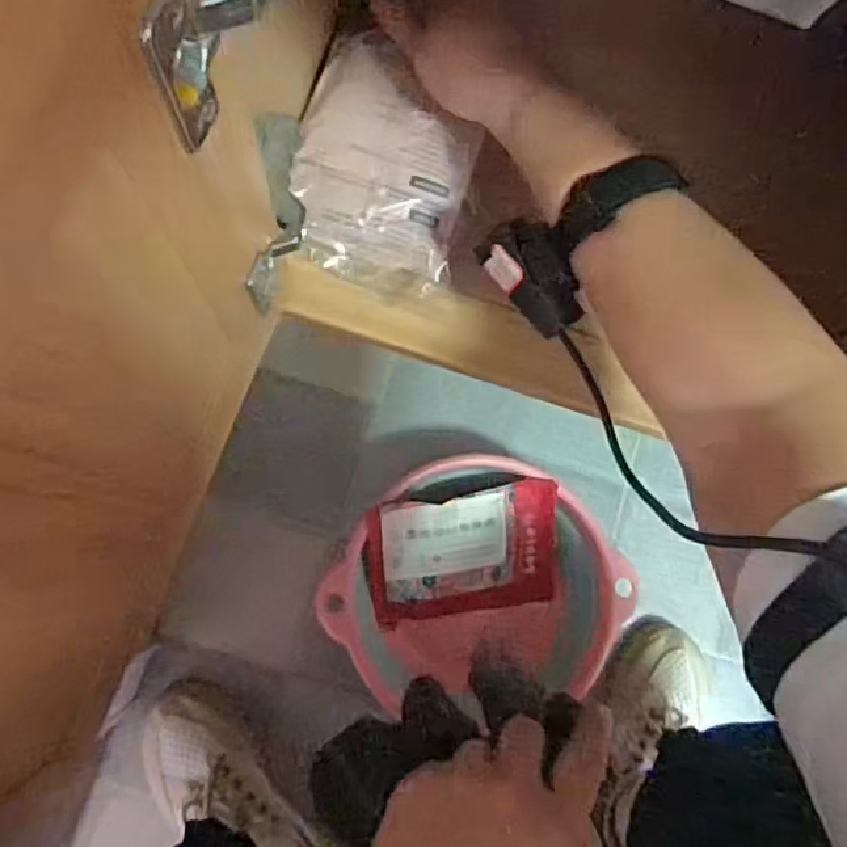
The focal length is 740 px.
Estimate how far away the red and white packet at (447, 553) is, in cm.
75.8
